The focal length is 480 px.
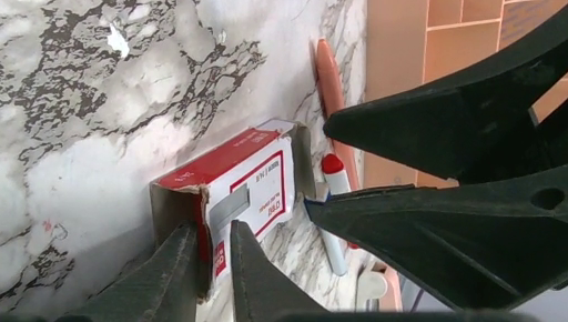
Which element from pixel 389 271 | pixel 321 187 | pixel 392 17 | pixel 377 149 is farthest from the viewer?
pixel 389 271

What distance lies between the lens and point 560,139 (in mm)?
209

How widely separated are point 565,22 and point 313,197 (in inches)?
5.53

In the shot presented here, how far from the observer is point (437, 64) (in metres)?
0.413

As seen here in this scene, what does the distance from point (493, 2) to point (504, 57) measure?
18.8cm

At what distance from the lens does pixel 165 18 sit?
0.456 feet

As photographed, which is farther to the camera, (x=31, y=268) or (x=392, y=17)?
(x=392, y=17)

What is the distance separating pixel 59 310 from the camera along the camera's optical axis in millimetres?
111

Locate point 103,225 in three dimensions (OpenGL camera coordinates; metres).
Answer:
(-0.048, -0.017, -0.123)

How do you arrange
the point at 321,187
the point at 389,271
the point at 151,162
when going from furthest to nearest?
the point at 389,271
the point at 321,187
the point at 151,162

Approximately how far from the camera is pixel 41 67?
0.327 ft

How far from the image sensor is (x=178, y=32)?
0.145 meters

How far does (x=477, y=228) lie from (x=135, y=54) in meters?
0.137

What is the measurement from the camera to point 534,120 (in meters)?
0.225

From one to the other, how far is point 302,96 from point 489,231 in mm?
112

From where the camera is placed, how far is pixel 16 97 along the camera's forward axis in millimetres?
94

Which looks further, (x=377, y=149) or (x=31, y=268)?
(x=377, y=149)

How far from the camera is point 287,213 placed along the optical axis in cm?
20.2

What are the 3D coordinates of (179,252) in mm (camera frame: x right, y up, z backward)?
(-25, -22, -111)

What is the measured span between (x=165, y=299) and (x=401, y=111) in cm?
16.7

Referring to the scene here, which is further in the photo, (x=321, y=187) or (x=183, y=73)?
(x=321, y=187)

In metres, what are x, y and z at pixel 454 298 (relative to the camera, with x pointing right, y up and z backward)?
(0.068, -0.055, -0.199)

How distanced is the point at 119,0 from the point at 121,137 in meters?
0.035
